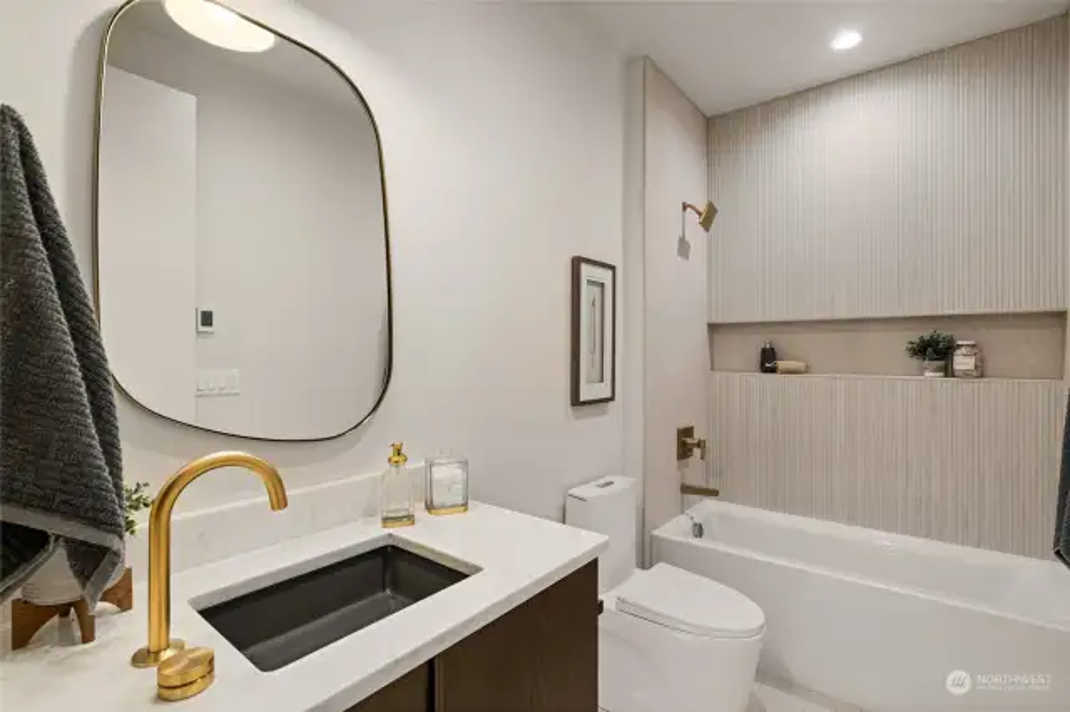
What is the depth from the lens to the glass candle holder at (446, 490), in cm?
140.8
